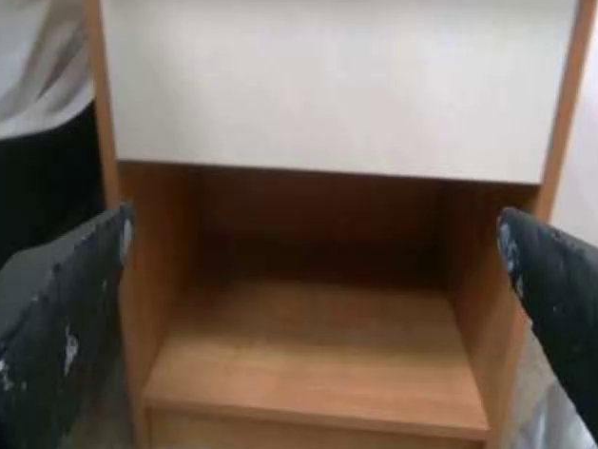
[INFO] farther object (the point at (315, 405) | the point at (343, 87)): point at (315, 405)
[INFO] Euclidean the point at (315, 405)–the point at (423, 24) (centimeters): 30.9
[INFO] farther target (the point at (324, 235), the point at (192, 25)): point at (324, 235)
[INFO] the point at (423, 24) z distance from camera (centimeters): 34.5
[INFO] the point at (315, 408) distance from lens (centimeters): 49.7
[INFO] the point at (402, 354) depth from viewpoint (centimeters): 56.0
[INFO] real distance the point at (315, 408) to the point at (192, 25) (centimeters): 31.6
